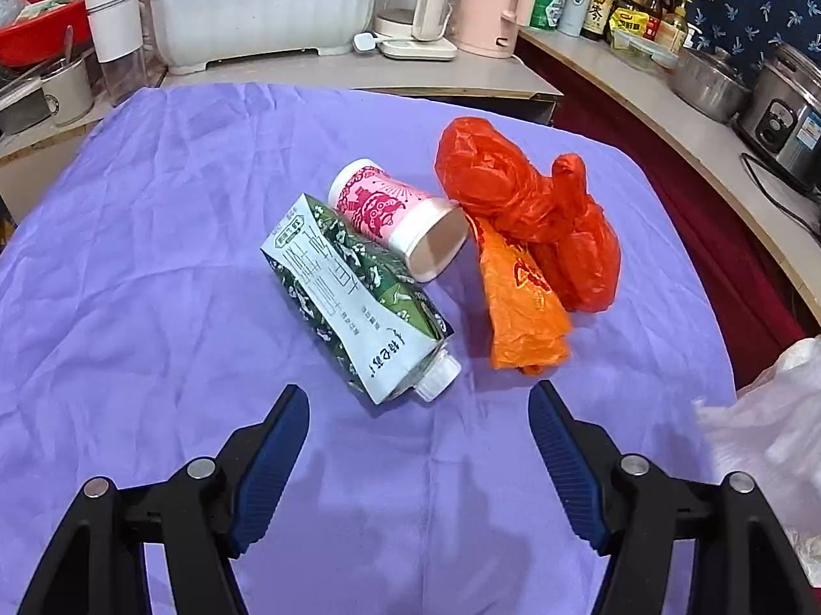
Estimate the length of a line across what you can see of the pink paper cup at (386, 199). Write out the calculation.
Actual size ~ 9.8 cm
Edges: (346, 165), (453, 257)
Size in the image = sqrt((453 - 346)**2 + (257 - 165)**2) = 141 px
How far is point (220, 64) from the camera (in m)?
0.543
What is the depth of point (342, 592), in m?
0.143
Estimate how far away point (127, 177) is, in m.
0.289
